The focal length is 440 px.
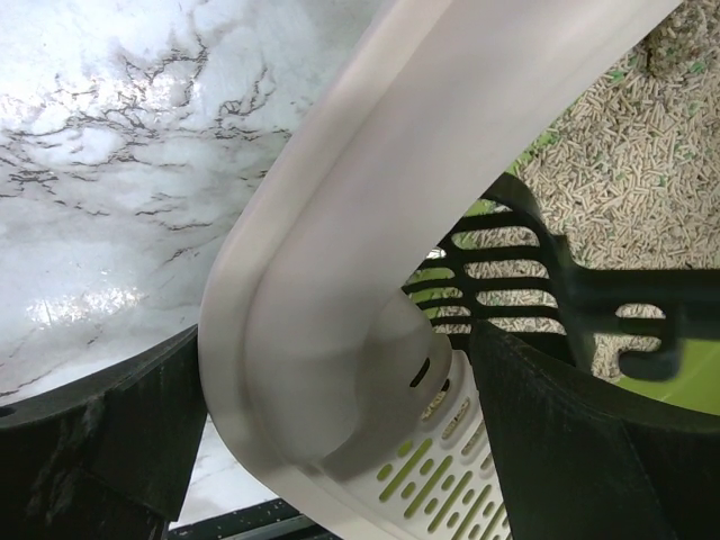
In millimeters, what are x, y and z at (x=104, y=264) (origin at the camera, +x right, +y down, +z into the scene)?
(-108, -4, 182)

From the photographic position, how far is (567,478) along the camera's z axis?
81 millimetres

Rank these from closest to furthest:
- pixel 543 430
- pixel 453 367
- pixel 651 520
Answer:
pixel 651 520 → pixel 543 430 → pixel 453 367

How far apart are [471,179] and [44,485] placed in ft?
0.320

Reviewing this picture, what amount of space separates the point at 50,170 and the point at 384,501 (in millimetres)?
175

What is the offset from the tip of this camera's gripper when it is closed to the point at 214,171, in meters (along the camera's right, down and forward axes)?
(-0.057, -0.063, 0.037)

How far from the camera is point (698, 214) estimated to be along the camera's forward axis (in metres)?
0.268

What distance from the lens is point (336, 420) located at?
133mm

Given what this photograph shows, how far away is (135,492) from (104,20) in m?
0.162

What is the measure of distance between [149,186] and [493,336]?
147mm

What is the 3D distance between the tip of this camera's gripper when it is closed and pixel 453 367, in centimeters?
4.2

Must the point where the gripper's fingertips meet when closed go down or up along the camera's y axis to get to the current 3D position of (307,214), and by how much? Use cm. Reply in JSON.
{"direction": "up", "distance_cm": 3.3}

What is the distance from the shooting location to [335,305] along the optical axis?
0.114m

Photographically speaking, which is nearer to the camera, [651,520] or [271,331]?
[651,520]

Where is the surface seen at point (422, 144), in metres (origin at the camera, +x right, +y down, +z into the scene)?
(0.013, -0.029, 0.098)

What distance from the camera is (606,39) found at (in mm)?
86

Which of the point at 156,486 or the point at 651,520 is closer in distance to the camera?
the point at 651,520

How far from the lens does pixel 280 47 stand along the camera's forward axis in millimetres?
182

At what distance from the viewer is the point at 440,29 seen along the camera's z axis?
0.089 meters

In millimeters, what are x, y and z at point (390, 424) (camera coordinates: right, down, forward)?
(9, 49, 144)

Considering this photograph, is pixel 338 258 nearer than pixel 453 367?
Yes

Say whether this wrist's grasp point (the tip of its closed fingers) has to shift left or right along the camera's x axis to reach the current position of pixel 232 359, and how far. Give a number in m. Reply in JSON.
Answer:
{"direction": "left", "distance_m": 0.030}

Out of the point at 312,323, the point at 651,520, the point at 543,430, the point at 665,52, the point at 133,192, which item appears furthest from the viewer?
the point at 665,52

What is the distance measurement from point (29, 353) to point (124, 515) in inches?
5.22

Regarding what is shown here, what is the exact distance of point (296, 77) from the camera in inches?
7.34

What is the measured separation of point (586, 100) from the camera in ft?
0.731

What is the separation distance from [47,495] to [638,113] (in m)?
0.285
